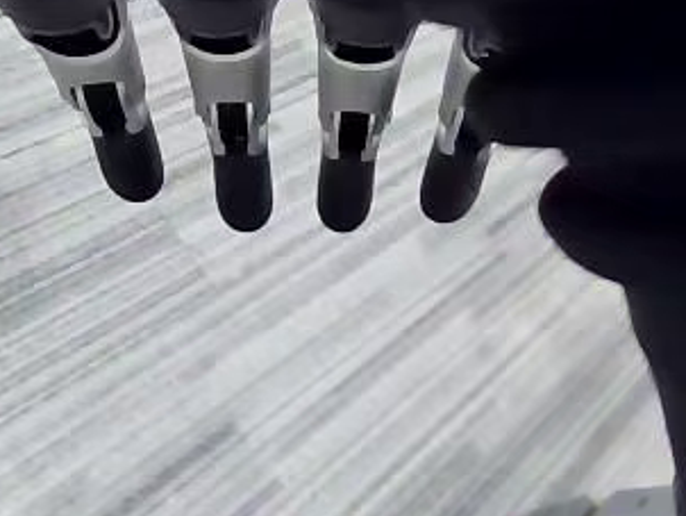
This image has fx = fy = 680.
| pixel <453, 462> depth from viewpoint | 68.6cm |
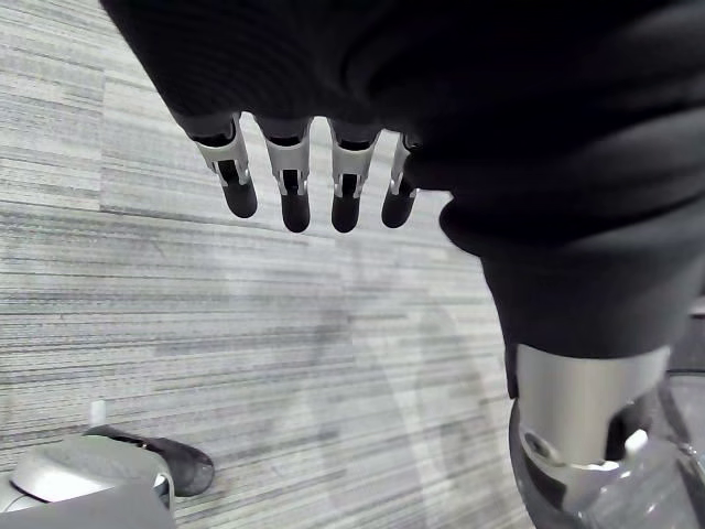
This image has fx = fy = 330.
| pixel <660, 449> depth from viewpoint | 17.5cm |
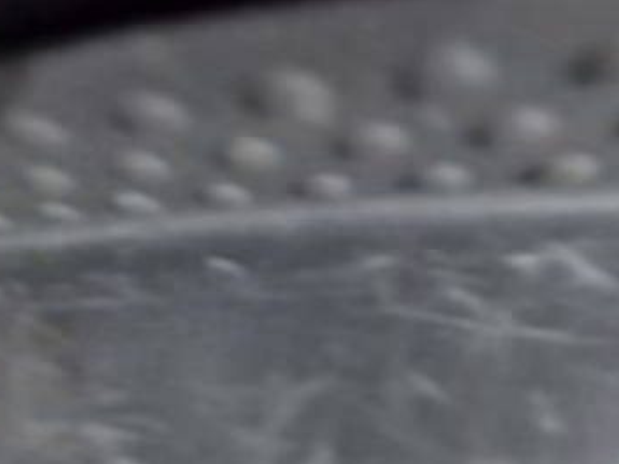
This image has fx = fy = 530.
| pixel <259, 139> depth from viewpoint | 9.9cm |
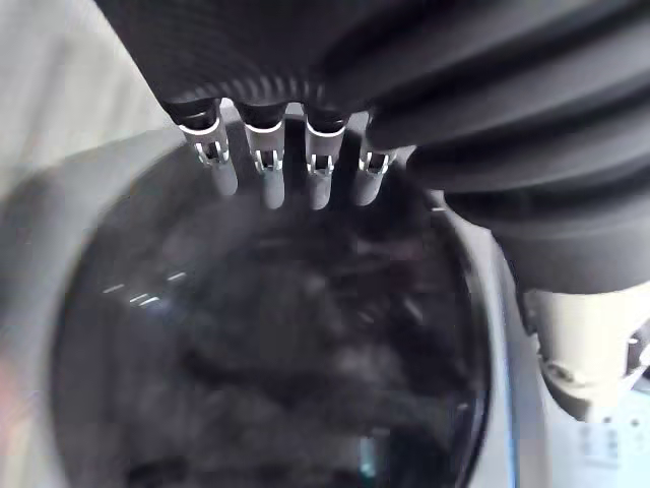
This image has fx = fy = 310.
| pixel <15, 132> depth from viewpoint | 45.8cm |
